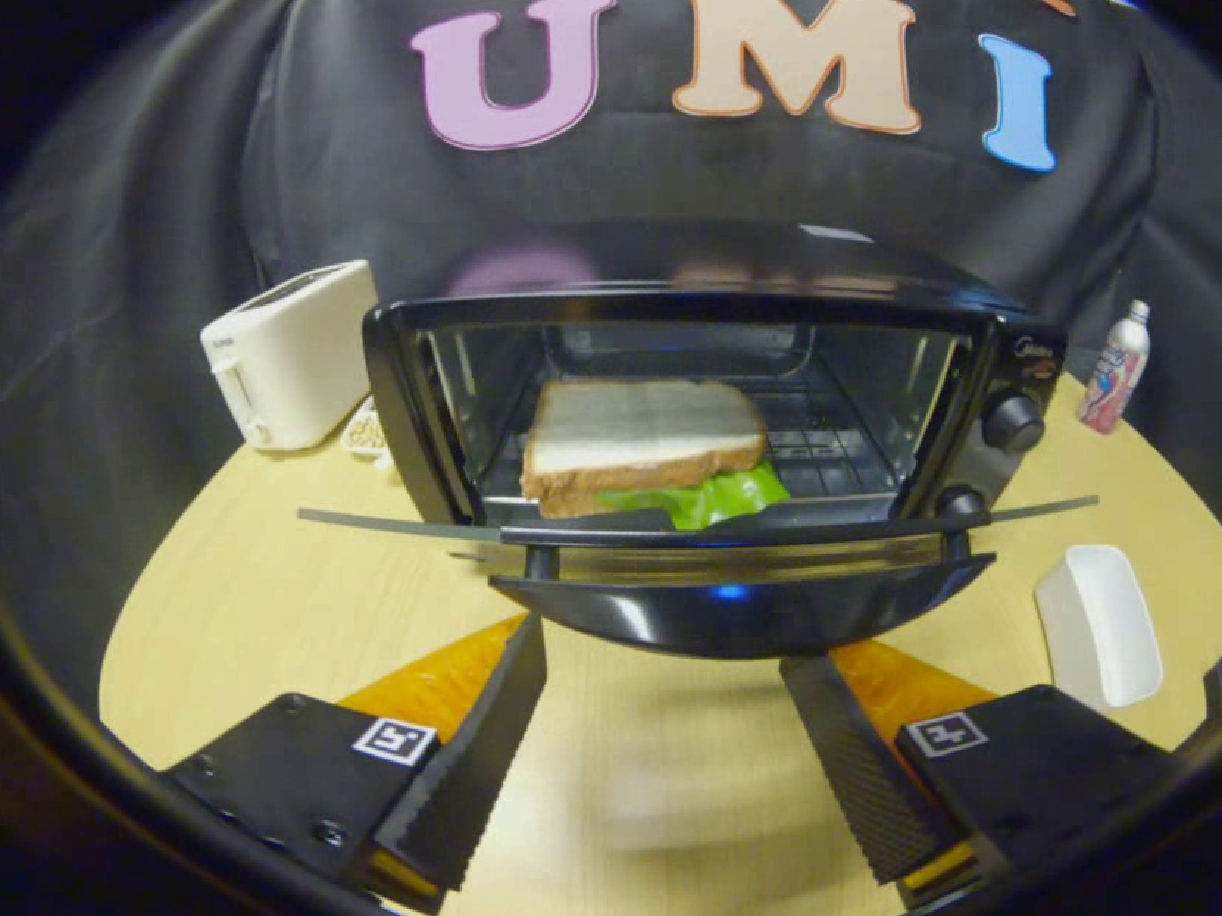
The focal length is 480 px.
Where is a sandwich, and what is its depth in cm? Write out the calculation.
Location: (643, 444)
Edge pixels: (525, 454), (763, 454)
Apparent span = 763 - 525 = 238 px
Physical span ≈ 11.0 cm
Depth = focal length × physical span / apparent span = 480 × 11.0 / 238 = 22.2 cm
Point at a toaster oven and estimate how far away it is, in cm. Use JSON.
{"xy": [891, 363], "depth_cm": 26.7}
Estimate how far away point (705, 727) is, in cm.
19.7
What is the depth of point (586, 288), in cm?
17.3
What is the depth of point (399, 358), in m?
0.173
